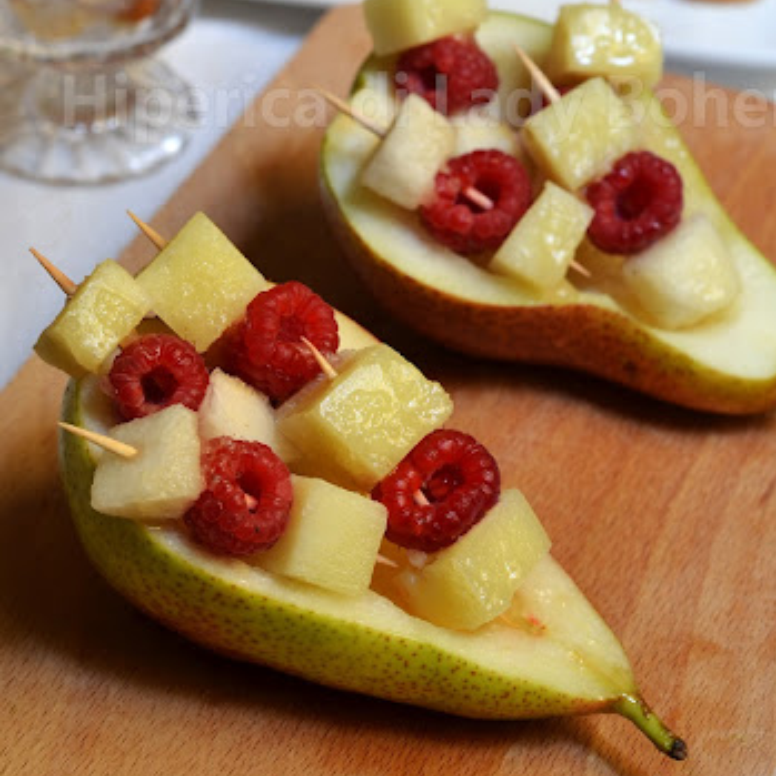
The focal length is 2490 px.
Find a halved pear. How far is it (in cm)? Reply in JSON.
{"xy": [359, 625], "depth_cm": 36.1}
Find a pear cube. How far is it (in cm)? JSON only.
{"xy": [363, 416], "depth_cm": 37.0}
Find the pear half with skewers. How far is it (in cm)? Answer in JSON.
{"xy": [305, 605], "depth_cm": 36.0}
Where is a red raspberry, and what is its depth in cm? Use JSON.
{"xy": [443, 490], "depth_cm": 37.7}
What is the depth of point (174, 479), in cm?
35.5
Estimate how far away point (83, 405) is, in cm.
37.1
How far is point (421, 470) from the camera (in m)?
0.376
